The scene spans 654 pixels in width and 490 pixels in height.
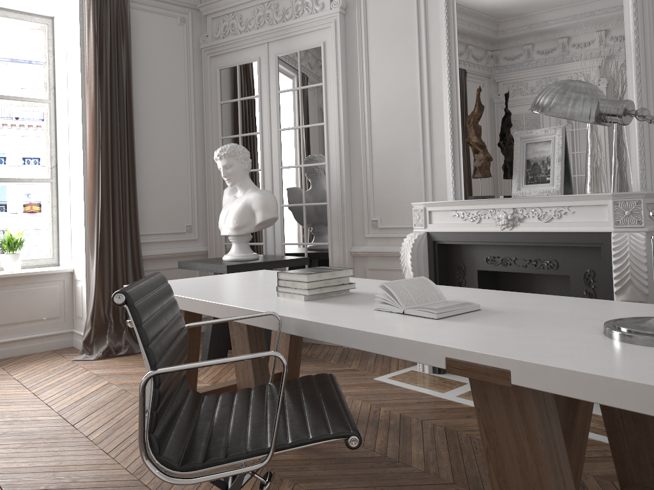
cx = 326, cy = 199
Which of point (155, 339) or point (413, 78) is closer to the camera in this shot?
point (155, 339)

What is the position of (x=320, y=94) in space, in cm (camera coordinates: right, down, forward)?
(-5, -88, 472)

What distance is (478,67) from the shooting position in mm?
3909

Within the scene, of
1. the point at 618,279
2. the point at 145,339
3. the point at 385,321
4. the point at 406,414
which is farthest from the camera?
the point at 406,414

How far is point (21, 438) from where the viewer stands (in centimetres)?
288

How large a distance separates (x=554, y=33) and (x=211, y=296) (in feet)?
8.57

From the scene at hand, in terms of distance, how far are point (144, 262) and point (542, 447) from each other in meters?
4.34

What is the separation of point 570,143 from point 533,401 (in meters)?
2.47

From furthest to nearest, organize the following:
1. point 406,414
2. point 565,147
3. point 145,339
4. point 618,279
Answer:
point 565,147 → point 406,414 → point 618,279 → point 145,339

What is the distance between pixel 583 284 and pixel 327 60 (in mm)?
2658

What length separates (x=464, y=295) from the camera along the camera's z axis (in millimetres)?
2213

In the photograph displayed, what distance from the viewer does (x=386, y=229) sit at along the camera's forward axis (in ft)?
14.6

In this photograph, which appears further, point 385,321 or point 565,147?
point 565,147

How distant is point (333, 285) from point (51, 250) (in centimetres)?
399

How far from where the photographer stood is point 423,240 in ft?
12.3

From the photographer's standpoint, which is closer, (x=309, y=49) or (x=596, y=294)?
(x=596, y=294)

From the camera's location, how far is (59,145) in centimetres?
522

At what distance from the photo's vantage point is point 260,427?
4.85 ft

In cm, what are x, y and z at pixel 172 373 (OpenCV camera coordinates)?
(-41, 47, 151)

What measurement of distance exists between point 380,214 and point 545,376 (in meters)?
3.28

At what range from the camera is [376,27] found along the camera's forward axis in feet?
14.7

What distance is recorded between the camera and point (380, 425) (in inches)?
113

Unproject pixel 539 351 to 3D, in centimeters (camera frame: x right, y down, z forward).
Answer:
(50, 35, 131)
